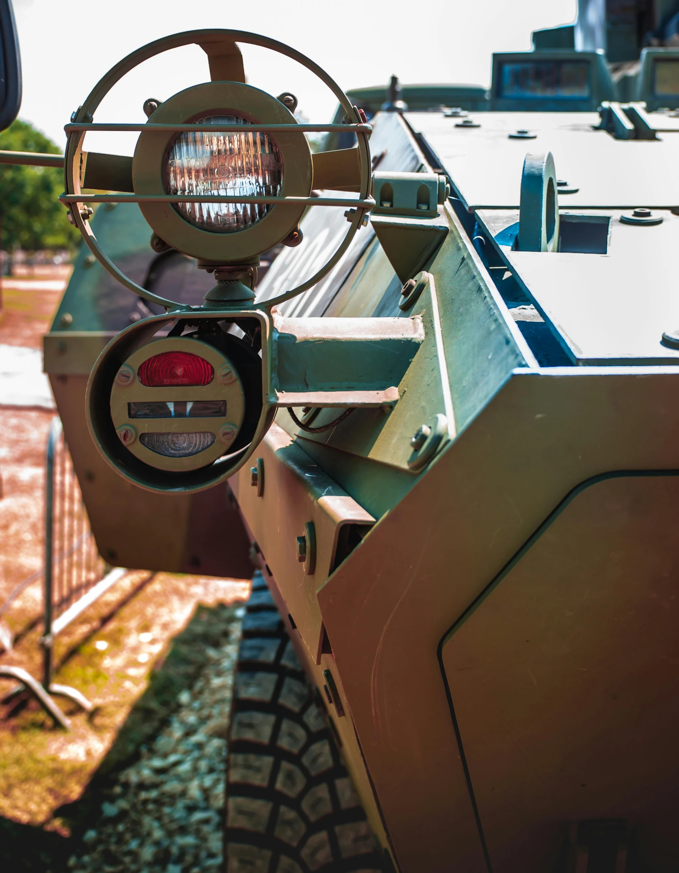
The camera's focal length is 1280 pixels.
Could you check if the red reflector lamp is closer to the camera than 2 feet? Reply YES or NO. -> NO
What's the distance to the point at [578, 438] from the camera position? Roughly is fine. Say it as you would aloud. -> four feet
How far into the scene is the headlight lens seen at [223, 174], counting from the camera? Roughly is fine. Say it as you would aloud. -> five feet
